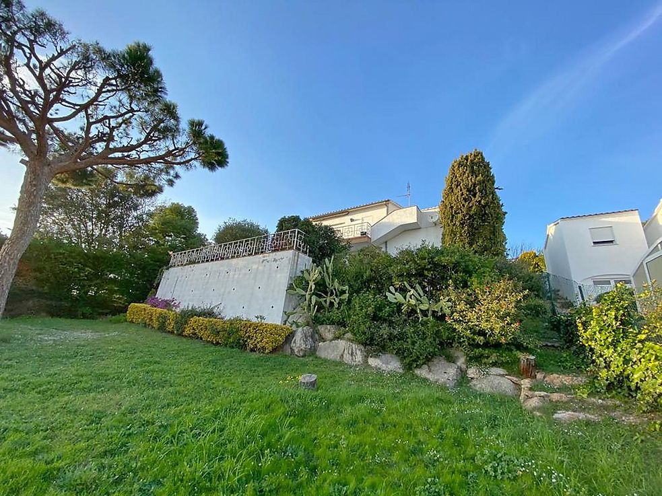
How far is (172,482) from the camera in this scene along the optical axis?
254cm

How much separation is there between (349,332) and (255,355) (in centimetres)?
278

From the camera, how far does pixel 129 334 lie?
1073 cm

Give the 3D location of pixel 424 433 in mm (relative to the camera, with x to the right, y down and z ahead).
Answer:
(1208, 2399, 3693)

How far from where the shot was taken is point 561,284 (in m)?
13.0

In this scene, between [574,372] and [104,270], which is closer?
[574,372]

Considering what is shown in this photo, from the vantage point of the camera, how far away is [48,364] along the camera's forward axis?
6.06 m

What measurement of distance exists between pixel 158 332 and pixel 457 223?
13.7 m

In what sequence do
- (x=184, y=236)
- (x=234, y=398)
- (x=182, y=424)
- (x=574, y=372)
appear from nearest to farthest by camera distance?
(x=182, y=424), (x=234, y=398), (x=574, y=372), (x=184, y=236)

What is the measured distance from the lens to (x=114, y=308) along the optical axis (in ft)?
55.5

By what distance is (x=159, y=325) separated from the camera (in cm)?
1220

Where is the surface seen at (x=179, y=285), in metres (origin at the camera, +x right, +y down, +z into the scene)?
(-8.18, 2.00, 15.45)

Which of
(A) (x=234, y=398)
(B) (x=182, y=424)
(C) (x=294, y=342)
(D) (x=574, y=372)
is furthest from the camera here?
(C) (x=294, y=342)

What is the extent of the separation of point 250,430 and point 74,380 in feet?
13.1

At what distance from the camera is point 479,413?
170 inches

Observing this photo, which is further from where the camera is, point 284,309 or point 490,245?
point 490,245

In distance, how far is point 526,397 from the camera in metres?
5.13

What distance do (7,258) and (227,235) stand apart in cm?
939

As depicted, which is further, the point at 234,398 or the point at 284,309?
the point at 284,309

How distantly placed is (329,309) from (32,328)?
11277 millimetres

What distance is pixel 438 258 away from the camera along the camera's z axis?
27.6 ft

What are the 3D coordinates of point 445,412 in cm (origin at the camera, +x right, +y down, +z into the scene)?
(174, 250, 435)

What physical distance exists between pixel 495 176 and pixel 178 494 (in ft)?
51.6
